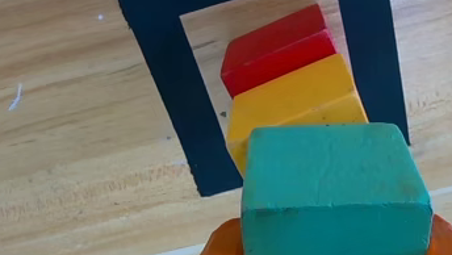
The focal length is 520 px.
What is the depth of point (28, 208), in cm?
25.0
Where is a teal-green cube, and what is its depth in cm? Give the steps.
Location: (338, 213)
Opposite edges: (243, 236), (430, 230)
Apparent size = √((430 − 243)² + (236 − 230)²) = 187 px
Actual size ≈ 3.9 cm
Distance from the camera = focal length × actual size ÷ apparent size = 520 × 3.9 ÷ 187 = 10.8 cm
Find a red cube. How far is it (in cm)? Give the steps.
Location: (293, 42)
Opposite edges: (220, 73), (327, 27)
Apparent size = √((327 − 220)² + (73 − 27)²) = 116 px
Actual size ≈ 3.9 cm
Distance from the camera = focal length × actual size ÷ apparent size = 520 × 3.9 ÷ 116 = 17.5 cm
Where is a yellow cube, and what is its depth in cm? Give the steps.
Location: (317, 95)
Opposite edges: (226, 140), (354, 86)
Apparent size = √((354 − 226)² + (140 − 86)²) = 139 px
Actual size ≈ 4.0 cm
Distance from the camera = focal length × actual size ÷ apparent size = 520 × 4.0 ÷ 139 = 15.0 cm
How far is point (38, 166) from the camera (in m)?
0.24
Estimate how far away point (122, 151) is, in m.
0.23
